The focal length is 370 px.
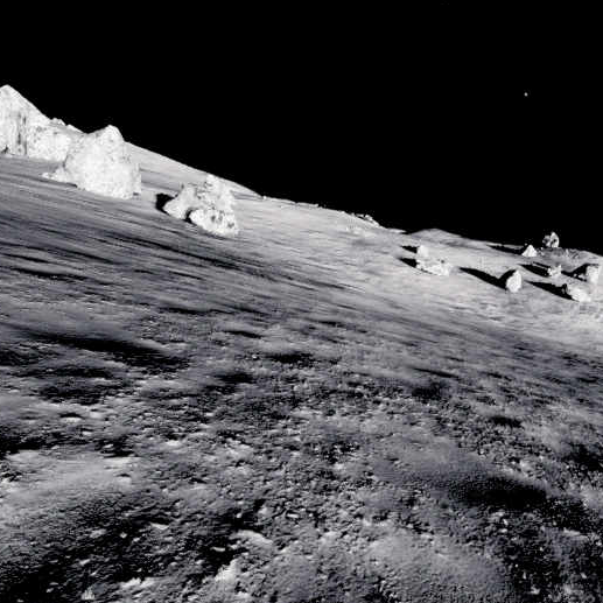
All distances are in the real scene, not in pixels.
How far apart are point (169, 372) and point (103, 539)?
2081mm

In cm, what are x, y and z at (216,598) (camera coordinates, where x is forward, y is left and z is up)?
(151, 35, -125)

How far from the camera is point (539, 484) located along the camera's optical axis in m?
3.44

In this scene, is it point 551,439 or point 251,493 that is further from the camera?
point 551,439

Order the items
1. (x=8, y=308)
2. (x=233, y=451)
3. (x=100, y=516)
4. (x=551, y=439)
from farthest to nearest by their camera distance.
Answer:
(x=551, y=439)
(x=8, y=308)
(x=233, y=451)
(x=100, y=516)

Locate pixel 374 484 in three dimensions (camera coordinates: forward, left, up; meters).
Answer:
(2.69, -0.55, -1.37)

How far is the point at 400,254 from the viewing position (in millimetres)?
41409

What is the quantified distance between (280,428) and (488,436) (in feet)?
9.25

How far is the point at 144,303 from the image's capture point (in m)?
6.07

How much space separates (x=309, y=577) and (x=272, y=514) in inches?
16.8

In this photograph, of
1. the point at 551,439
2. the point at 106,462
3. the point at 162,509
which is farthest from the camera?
the point at 551,439

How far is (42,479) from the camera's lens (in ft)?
6.24

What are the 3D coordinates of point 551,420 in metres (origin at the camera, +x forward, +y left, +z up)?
(5.92, -4.16, -1.99)

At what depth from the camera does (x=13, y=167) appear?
29305 millimetres

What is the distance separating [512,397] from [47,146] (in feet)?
177

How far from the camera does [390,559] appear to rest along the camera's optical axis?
6.51ft

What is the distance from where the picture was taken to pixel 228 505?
2.07 meters

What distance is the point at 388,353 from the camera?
7.60m

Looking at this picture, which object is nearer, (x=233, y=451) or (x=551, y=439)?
(x=233, y=451)

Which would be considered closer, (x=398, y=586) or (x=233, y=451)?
(x=398, y=586)

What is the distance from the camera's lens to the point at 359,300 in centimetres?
1757

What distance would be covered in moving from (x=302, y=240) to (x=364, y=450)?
32.8 m

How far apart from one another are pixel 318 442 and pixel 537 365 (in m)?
12.3
